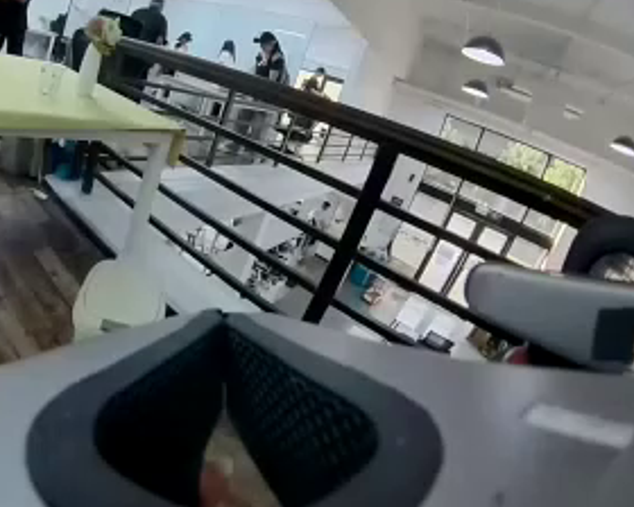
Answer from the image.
[request] Does the spot at column 91, row 105 lie beyond 2 metres of the camera? Write 1 for yes and 0 for no.
[reply] 0
[request] What's the depth of the spot at column 136, row 236 in this frame in metres? Roughly is fine. Just the number.
[reply] 1.3
[request] Of the spot at column 309, row 7 and the spot at column 456, row 71, which has the smaller depth?
[reply] spot at column 309, row 7
[request] What's the 3D distance the spot at column 456, row 71 to the spot at column 254, row 250 in metres? Roughly is fine. Just the number.
[reply] 6.4
[request] Any idea how far the spot at column 136, row 236 is from the spot at column 91, row 105 in metres? Roughly is fine. Just the number.
[reply] 0.6
[request] Say the depth of the spot at column 266, row 98. Give it in metres. Roughly is fine. Just the number.
[reply] 1.1
